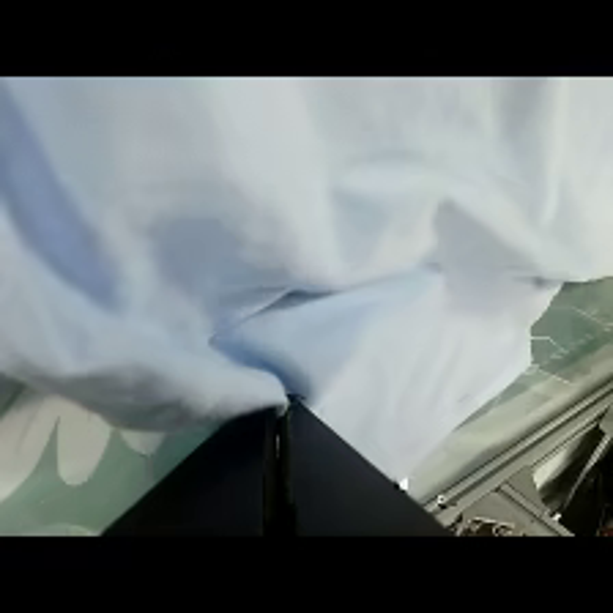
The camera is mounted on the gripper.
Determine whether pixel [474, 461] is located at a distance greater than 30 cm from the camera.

yep

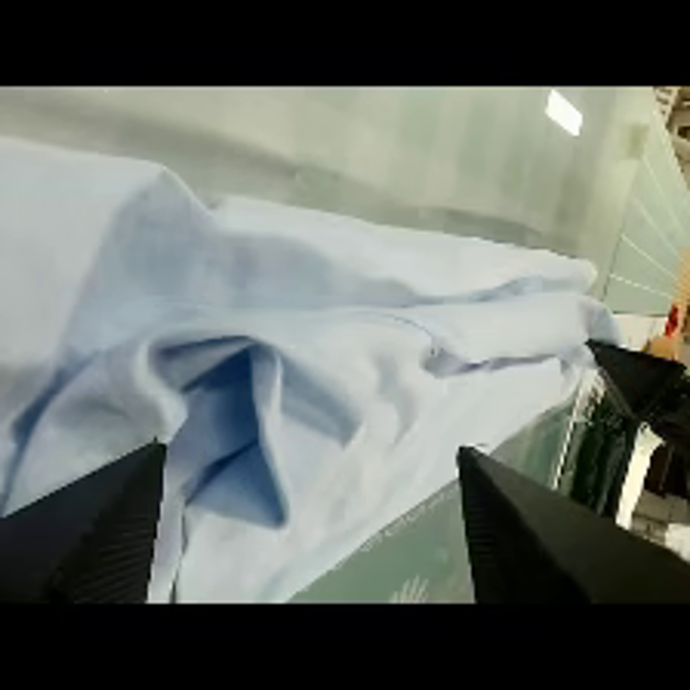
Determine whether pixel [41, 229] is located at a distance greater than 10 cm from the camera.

yep

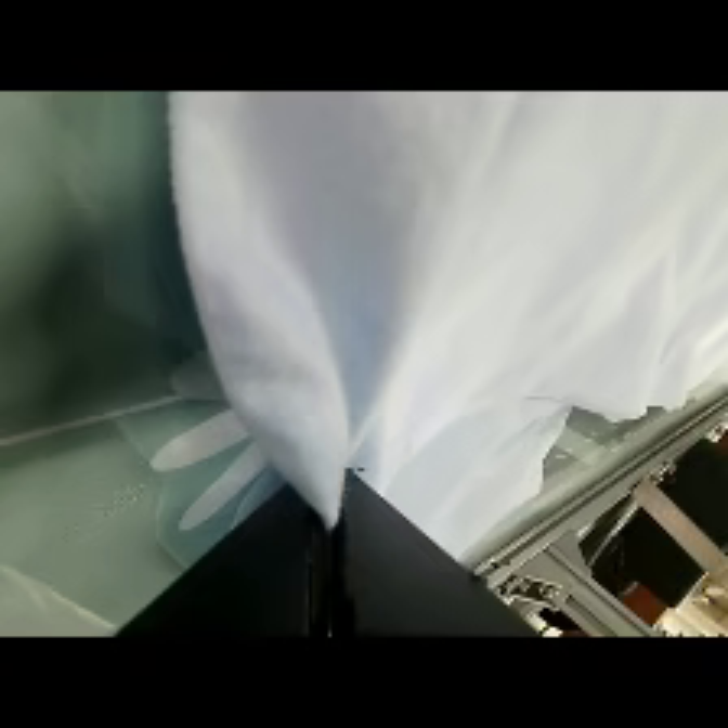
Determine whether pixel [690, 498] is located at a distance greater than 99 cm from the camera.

nope

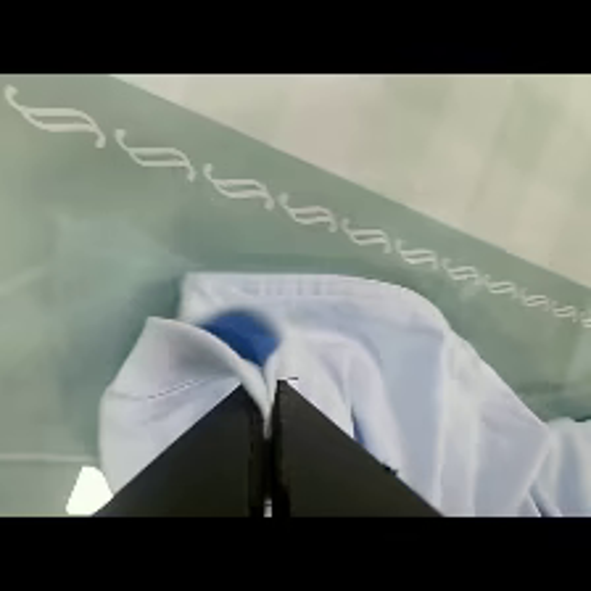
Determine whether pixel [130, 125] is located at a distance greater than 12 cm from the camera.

yep

